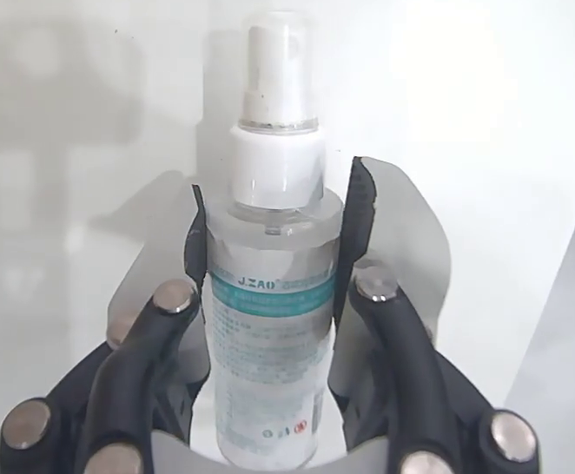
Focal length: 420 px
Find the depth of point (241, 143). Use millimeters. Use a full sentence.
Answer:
The z-distance from the camera to point (241, 143) is 101 mm.
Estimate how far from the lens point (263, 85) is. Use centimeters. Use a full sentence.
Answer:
In camera coordinates, point (263, 85) has a depth of 9.6 cm.
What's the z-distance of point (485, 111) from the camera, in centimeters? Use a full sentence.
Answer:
Point (485, 111) lies at roughly 14.1 cm from the camera.
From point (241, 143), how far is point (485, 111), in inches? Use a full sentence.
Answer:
Going straight from point (241, 143) to point (485, 111) covers 3.6 in.
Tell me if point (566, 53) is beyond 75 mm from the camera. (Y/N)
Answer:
Y.
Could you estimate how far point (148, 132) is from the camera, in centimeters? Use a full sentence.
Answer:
Point (148, 132) appears at a camera distance of 13.6 cm.
